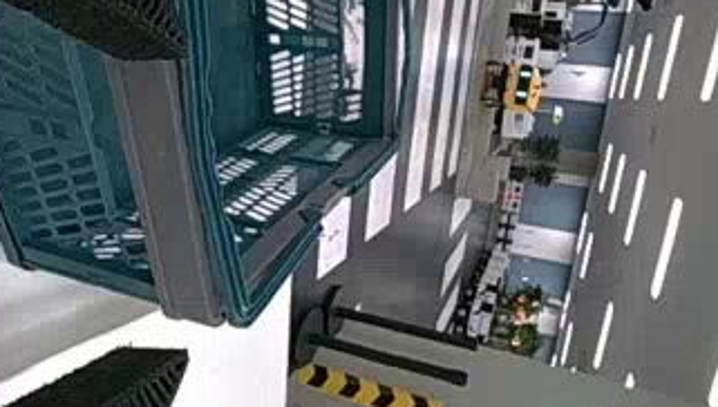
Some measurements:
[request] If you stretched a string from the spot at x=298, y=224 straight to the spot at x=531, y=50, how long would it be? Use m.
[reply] 8.87 meters
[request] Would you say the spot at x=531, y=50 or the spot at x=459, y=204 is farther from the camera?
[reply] The spot at x=531, y=50
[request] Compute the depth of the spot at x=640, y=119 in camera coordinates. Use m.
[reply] 8.34 meters
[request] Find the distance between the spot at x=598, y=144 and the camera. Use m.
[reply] 12.68 meters
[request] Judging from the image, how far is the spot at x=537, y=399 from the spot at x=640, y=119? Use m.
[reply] 7.43 meters
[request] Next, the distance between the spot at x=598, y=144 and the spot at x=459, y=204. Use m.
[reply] 7.57 meters
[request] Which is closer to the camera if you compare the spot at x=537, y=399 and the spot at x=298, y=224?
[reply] The spot at x=298, y=224
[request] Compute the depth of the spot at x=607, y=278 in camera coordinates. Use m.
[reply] 8.73 meters
